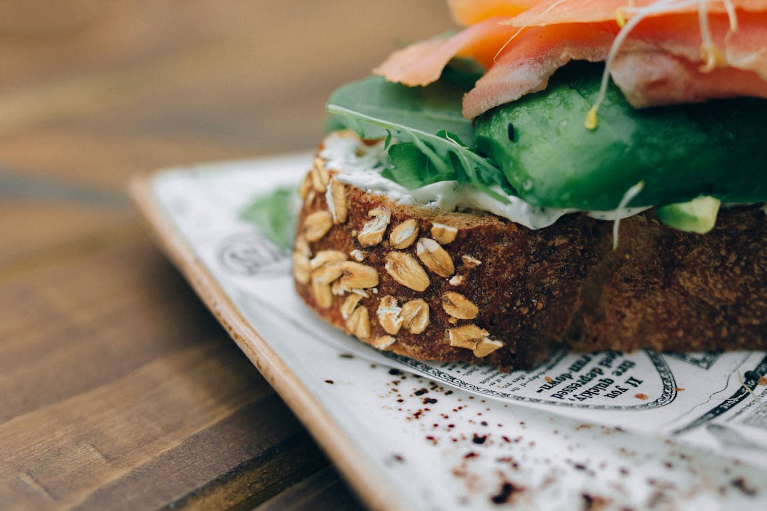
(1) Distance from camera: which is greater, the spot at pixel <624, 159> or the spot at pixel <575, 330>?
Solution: spot at pixel <575, 330>
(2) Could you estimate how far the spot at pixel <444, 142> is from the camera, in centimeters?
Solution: 19.2
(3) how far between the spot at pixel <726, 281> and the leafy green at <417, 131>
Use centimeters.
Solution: 6.5
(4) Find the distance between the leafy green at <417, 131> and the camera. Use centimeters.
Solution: 19.4
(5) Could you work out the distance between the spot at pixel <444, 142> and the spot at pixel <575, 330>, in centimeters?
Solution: 4.8
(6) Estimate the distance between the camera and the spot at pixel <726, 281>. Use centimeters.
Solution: 20.5
